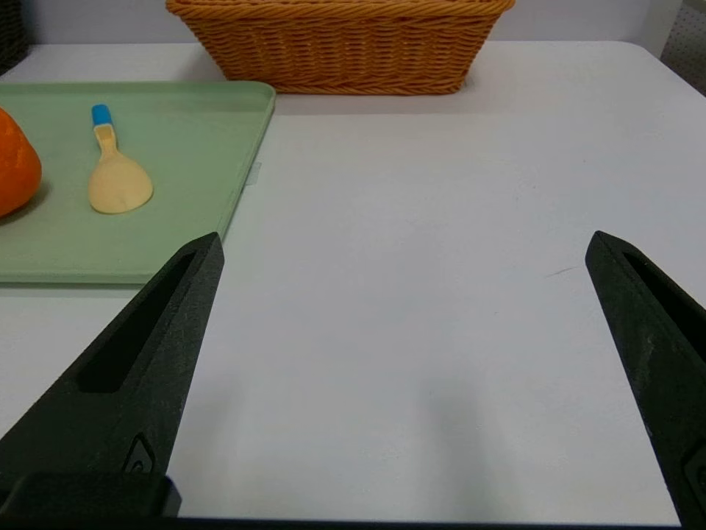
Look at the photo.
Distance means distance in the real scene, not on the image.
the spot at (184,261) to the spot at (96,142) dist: 13.7 inches.
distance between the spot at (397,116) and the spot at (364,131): 1.5 inches.
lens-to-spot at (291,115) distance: 16.7 inches.
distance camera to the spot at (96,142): 15.5 inches.
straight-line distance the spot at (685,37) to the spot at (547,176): 28.7 inches.
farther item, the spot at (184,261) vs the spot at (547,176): The spot at (547,176).
